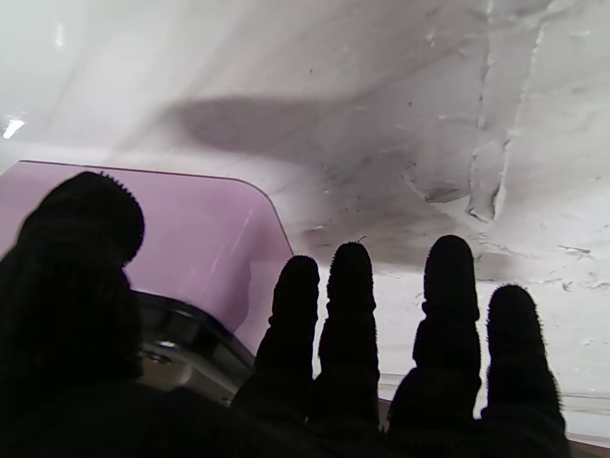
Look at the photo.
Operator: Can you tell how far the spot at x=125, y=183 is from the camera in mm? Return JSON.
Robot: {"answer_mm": 164}
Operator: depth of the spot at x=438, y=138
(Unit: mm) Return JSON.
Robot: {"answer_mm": 110}
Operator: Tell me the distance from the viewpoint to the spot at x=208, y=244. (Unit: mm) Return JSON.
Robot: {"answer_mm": 127}
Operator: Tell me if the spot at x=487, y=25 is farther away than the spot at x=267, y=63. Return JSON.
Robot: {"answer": false}
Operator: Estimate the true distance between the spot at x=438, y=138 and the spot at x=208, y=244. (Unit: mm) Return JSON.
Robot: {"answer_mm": 87}
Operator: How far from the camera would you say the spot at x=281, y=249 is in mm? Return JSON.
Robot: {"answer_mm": 164}
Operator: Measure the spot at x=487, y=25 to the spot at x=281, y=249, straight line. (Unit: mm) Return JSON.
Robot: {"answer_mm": 116}
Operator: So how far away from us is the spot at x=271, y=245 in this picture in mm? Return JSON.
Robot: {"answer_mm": 152}
